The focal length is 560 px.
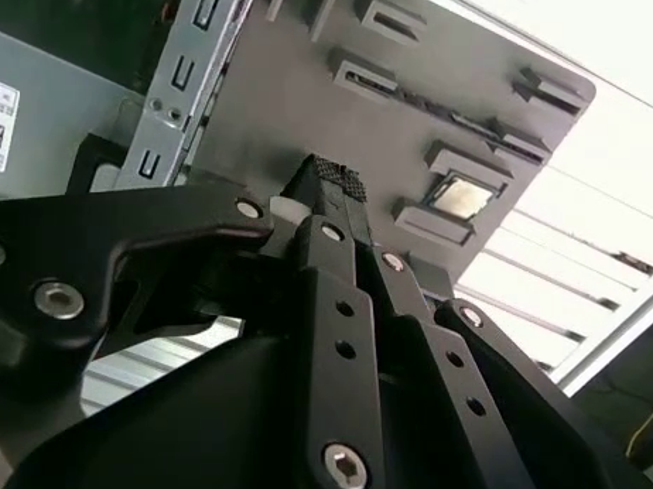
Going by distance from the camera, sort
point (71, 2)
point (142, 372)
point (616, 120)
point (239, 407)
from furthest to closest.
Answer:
point (142, 372), point (616, 120), point (71, 2), point (239, 407)

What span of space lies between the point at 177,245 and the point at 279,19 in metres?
0.267

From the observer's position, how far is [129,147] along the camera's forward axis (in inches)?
8.16

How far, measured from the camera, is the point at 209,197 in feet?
0.368

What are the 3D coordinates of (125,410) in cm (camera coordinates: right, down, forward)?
(-2.5, 2.1, 6.9)

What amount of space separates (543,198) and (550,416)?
329mm

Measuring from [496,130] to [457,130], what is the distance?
0.96 inches

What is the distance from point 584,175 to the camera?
0.398m

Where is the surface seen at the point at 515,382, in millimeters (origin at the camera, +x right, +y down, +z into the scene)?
(36, 27, 112)

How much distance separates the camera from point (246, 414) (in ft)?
0.254

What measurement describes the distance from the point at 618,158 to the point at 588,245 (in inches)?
2.83

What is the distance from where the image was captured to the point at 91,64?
0.645ft

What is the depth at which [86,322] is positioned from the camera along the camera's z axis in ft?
0.233

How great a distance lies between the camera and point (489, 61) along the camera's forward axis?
1.128 feet

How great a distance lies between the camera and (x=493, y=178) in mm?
381

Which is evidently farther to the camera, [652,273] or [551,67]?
[652,273]

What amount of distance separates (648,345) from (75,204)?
182.3cm

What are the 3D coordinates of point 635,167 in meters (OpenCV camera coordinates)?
(0.212, -0.053, 0.396)

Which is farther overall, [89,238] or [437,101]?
[437,101]

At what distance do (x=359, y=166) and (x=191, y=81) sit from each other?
21.3 cm

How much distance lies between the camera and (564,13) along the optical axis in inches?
13.24

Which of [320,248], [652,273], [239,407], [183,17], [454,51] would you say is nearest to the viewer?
[239,407]

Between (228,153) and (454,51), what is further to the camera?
(228,153)
